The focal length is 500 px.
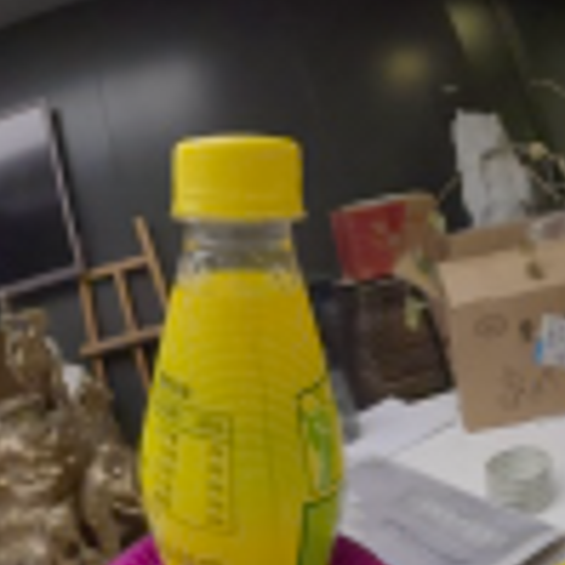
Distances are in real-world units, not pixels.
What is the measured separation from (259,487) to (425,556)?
1.526ft

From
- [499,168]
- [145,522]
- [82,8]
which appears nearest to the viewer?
[145,522]

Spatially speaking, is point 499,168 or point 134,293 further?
point 134,293

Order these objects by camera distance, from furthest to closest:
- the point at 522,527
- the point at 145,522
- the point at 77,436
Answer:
1. the point at 145,522
2. the point at 77,436
3. the point at 522,527

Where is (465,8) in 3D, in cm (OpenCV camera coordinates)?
(124.3, -187.1, 281.6)

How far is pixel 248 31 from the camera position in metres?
2.404

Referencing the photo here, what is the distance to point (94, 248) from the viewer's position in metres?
2.295

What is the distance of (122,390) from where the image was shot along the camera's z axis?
2.318m

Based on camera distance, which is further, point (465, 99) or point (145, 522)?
point (465, 99)

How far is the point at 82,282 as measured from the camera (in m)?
2.255

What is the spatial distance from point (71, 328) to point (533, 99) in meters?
3.175

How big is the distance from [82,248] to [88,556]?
2.095 meters

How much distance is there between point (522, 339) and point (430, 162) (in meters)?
2.040

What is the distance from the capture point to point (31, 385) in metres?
0.567

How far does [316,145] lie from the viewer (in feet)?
8.104

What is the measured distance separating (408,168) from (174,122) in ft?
4.003

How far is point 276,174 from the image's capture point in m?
0.099

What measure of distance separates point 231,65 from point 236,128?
35.3 cm

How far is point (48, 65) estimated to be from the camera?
223.2 cm

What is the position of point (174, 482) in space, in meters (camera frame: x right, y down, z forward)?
(-0.023, 0.042, 0.098)

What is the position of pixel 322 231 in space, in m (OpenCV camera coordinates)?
(0.200, -0.259, 2.477)

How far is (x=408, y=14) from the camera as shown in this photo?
2.558 metres

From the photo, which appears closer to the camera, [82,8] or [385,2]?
[82,8]
